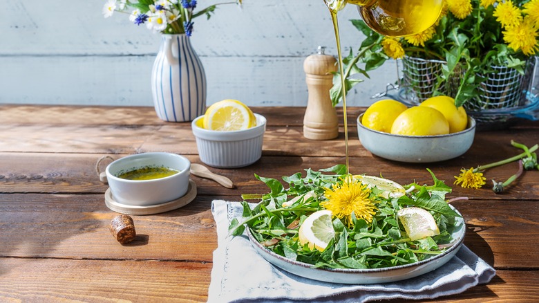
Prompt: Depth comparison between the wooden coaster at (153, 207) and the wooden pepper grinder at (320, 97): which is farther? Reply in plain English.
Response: Comparing how far the wooden coaster at (153, 207) and the wooden pepper grinder at (320, 97) are from the camera, the farther is the wooden pepper grinder.

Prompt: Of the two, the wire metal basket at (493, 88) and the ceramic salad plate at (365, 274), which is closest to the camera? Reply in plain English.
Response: Looking at the wire metal basket at (493, 88) and the ceramic salad plate at (365, 274), the camera sits closer to the ceramic salad plate.

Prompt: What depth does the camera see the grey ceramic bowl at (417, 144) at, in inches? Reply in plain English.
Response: In this image, the depth of the grey ceramic bowl at (417, 144) is roughly 43 in.

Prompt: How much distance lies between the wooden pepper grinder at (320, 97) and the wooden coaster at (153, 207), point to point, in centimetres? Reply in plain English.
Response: A straight line from the wooden pepper grinder at (320, 97) to the wooden coaster at (153, 207) would be 37 cm long.

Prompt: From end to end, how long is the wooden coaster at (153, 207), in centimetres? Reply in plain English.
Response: Physically, the wooden coaster at (153, 207) is about 10 cm in length.

